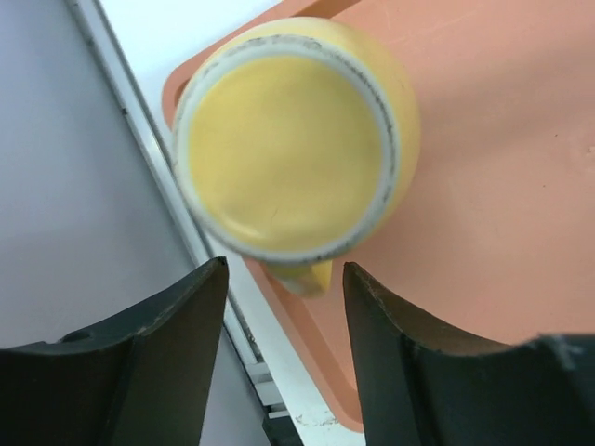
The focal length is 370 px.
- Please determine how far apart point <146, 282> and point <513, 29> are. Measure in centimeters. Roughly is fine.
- Roughly 25 centimeters.
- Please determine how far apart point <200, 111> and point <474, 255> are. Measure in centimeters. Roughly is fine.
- Roughly 16 centimeters.
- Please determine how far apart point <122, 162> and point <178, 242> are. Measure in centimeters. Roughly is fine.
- Roughly 7 centimeters.
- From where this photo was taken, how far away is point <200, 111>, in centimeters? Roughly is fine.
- Roughly 9 centimeters.
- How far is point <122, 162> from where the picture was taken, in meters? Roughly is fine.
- Roughly 0.25 meters.
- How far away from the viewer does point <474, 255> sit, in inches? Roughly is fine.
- Roughly 8 inches.
